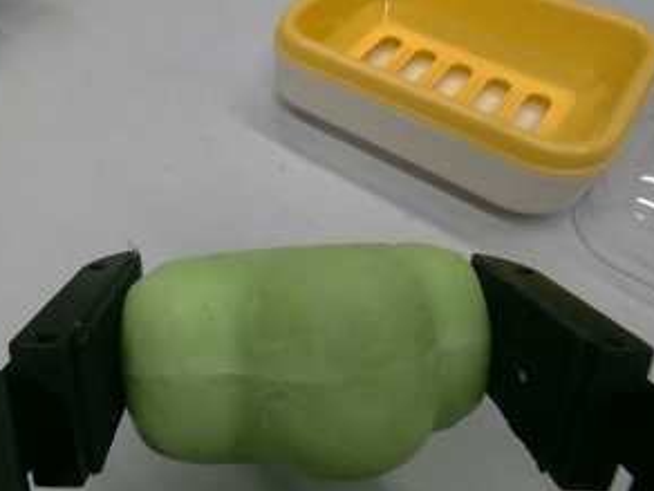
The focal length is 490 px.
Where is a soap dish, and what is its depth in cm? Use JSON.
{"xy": [491, 86], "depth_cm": 21.1}
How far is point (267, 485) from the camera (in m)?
0.13
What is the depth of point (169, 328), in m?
0.08
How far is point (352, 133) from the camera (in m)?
0.20
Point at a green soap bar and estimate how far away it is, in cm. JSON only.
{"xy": [305, 350], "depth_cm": 7.1}
